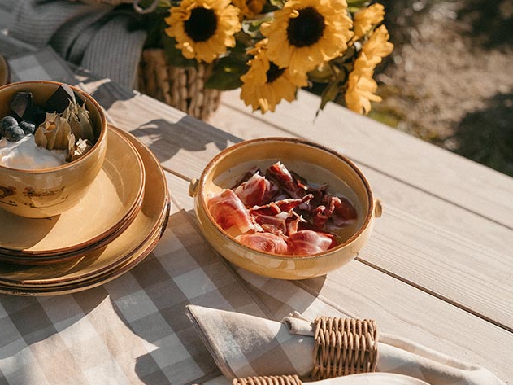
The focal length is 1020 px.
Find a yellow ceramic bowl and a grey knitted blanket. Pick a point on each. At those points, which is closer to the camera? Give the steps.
Yellow ceramic bowl: pixel (306, 168), depth ≈ 116.1 cm
Grey knitted blanket: pixel (84, 29), depth ≈ 143.3 cm
Comparison: 116.1 < 143.3
Answer: yellow ceramic bowl
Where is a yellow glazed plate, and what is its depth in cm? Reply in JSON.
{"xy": [53, 272], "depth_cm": 105.1}
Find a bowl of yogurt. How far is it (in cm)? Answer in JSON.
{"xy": [36, 146], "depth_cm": 104.7}
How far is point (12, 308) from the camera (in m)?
1.064
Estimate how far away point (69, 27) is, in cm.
143.2
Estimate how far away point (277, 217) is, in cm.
110.0
